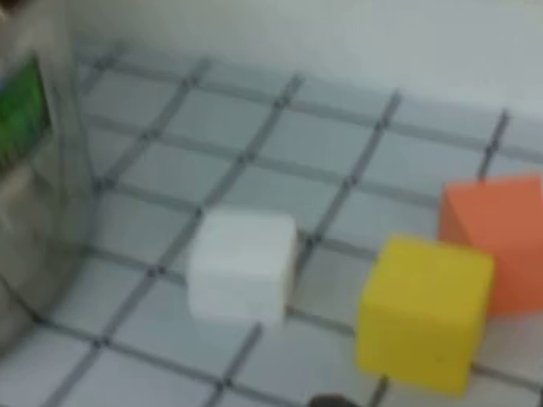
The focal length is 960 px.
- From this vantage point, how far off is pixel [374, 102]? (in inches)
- roughly 18.2 in
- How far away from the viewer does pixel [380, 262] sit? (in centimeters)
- roughly 33.0 cm
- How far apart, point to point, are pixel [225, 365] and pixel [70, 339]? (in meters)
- roughly 0.058 m
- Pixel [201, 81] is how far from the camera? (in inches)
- roughly 18.9 in
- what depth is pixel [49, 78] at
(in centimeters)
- roughly 31.4 cm
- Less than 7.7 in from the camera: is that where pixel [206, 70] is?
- no
